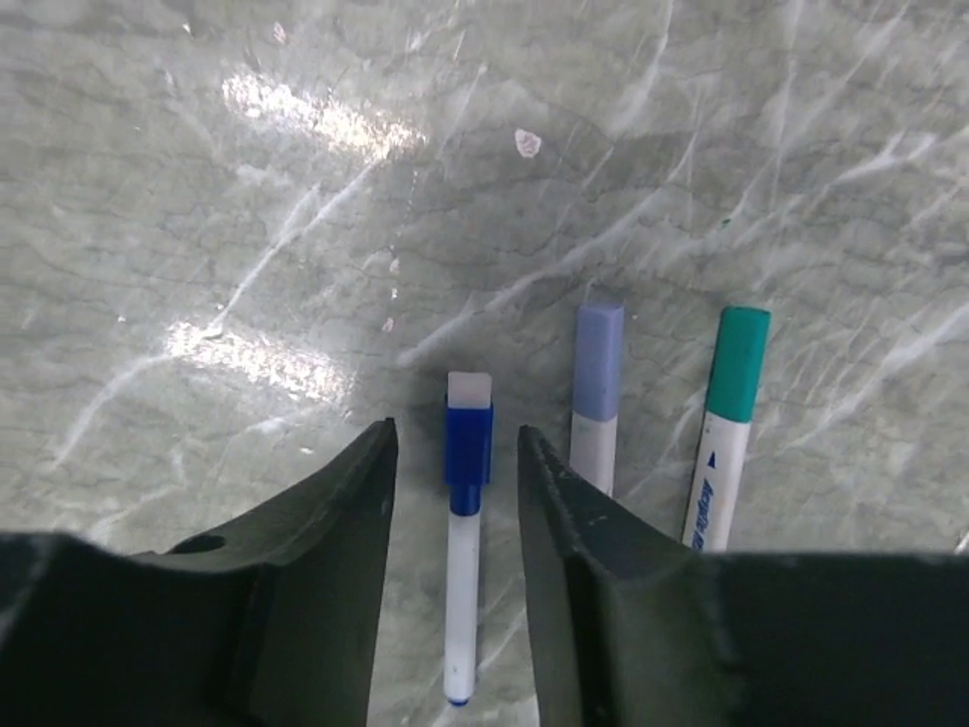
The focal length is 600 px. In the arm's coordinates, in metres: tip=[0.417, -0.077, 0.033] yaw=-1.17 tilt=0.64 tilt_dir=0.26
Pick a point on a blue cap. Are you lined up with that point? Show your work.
Blue cap: pixel (600, 318)
Going straight down, the gripper lands at: (457, 427)
Error right in the image ≈ 0.038 m
Error up in the image ≈ 0.028 m
Image right, in the arm's axes = (cos(yaw), sin(yaw)) = (cos(-1.17), sin(-1.17)) = (0.390, -0.921)
Image up, in the arm's axes = (-sin(yaw), cos(yaw)) = (0.921, 0.390)
Move = error right × image right + error up × image up = 0.038 × (0.390, -0.921) + 0.028 × (0.921, 0.390) = (0.041, -0.024) m
Target = tip + move = (0.417, -0.077) + (0.041, -0.024) = (0.458, -0.101) m
Length of the move = √(0.041² + (-0.024)²) = 0.048 m
Lined up (within 0.02 m)? 0.048 ≥ 0.02, so no
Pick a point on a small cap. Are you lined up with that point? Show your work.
Small cap: pixel (742, 340)
Going straight down, the gripper lands at: (457, 427)
Error right in the image ≈ 0.077 m
Error up in the image ≈ 0.023 m
Image right, in the arm's axes = (cos(yaw), sin(yaw)) = (cos(-1.17), sin(-1.17)) = (0.390, -0.921)
Image up, in the arm's axes = (-sin(yaw), cos(yaw)) = (0.921, 0.390)
Move = error right × image right + error up × image up = 0.077 × (0.390, -0.921) + 0.023 × (0.921, 0.390) = (0.051, -0.062) m
Target = tip + move = (0.417, -0.077) + (0.051, -0.062) = (0.468, -0.139) m
Length of the move = √(0.051² + (-0.062)²) = 0.080 m
Lined up (within 0.02 m)? 0.080 ≥ 0.02, so no
